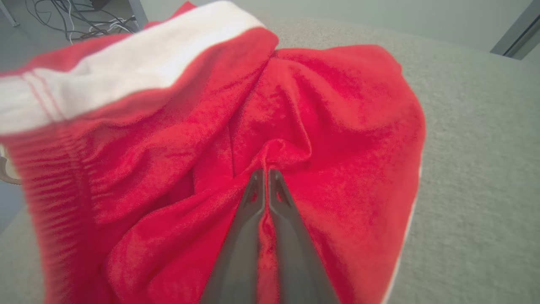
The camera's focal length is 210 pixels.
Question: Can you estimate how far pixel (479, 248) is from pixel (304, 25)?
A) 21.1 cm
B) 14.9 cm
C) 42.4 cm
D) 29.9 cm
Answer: A

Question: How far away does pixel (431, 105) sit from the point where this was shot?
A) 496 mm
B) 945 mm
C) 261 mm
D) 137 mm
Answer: D

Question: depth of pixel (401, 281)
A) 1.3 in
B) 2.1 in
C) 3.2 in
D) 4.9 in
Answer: C

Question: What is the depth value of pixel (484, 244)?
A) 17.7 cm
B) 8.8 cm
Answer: B

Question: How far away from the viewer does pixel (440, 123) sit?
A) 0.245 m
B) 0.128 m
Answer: B

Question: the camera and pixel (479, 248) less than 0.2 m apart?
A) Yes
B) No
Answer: A

